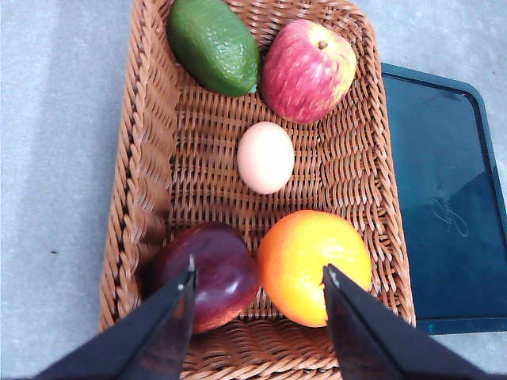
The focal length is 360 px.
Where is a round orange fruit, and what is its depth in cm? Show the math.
Pixel: (310, 239)
Opposite edges: (271, 299), (353, 229)
Apparent span = √((353 - 271)² + (299 - 229)²) = 108 px
Physical span ≈ 7.3 cm
Distance from the camera = focal length × physical span / apparent span = 360 × 7.3 / 108 = 24.3 cm
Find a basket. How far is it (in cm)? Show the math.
Pixel: (177, 180)
Opposite edges: (115, 165), (391, 159)
Apparent span = √((391 - 115)² + (165 - 159)²) = 276 px
Physical span ≈ 20.0 cm
Distance from the camera = focal length × physical span / apparent span = 360 × 20.0 / 276 = 26.1 cm
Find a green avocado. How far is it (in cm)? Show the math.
Pixel: (215, 47)
Opposite edges: (189, 70), (241, 21)
Apparent span = √((241 - 189)² + (70 - 21)²) = 71 px
Physical span ≈ 5.4 cm
Distance from the camera = focal length × physical span / apparent span = 360 × 5.4 / 71 = 27.4 cm
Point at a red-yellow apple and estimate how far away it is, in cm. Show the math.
Pixel: (309, 71)
Opposite edges: (284, 117), (328, 30)
Apparent span = √((328 - 284)² + (117 - 30)²) = 97 px
Physical span ≈ 7.7 cm
Distance from the camera = focal length × physical span / apparent span = 360 × 7.7 / 97 = 28.6 cm
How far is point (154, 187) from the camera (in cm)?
23.7
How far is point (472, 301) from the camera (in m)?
0.345
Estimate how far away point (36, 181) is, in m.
0.251
